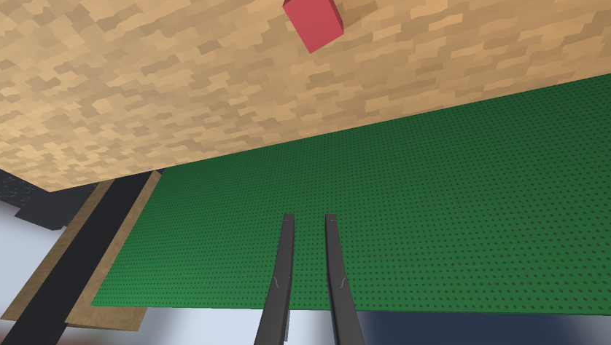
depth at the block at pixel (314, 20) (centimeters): 28.3
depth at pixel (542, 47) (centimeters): 32.4
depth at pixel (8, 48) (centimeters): 37.6
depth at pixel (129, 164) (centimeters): 59.8
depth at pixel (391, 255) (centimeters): 57.6
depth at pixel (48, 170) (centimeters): 64.6
